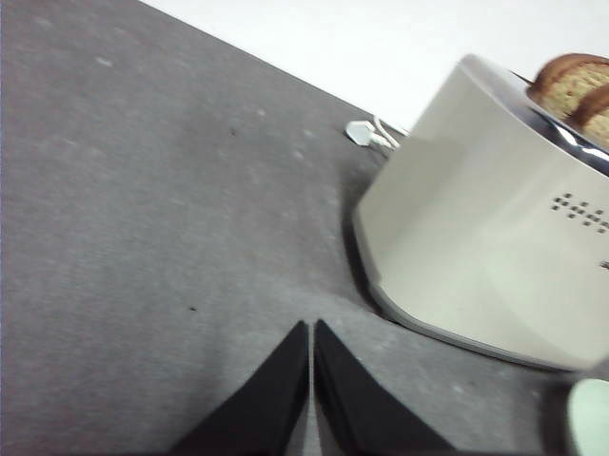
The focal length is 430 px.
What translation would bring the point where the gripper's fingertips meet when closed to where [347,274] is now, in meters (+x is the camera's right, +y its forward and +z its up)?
(0.029, 0.240, -0.009)

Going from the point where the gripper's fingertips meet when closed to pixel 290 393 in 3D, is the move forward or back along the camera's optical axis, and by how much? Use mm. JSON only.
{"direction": "back", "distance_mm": 37}

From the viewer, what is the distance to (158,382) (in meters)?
0.219

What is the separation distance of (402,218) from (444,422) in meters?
0.142

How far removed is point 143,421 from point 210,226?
0.506ft

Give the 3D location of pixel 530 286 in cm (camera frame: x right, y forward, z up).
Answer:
(15.1, 30.0, -4.0)

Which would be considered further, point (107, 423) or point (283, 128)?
point (283, 128)

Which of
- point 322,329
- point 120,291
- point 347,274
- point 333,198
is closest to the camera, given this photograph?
point 322,329

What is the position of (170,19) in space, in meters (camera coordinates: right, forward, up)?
(-0.205, 0.634, 0.306)

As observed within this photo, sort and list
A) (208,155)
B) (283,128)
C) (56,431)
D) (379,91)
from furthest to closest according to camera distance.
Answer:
(379,91) > (283,128) > (208,155) > (56,431)

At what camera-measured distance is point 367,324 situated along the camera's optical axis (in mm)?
327

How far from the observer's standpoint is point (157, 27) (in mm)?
586

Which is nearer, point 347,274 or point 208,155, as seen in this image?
point 347,274

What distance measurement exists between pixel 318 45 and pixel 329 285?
48.6 centimetres

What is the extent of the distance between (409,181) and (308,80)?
45.8cm

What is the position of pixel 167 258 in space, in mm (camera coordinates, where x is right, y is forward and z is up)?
(-94, 283, -20)

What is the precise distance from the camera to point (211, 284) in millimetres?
284

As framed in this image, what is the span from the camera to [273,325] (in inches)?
11.12

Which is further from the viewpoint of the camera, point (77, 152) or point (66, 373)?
point (77, 152)

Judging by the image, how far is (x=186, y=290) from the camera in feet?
0.889

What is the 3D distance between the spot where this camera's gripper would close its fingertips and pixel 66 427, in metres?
0.135

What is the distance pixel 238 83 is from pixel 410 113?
0.340 metres

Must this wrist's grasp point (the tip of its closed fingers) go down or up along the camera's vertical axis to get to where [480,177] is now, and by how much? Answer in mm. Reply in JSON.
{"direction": "up", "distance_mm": 62}

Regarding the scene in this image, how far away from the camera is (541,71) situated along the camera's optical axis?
0.327 meters

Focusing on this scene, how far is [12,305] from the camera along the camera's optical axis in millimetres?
213

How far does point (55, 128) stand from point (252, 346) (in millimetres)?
225

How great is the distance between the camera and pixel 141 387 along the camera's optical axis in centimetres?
21.3
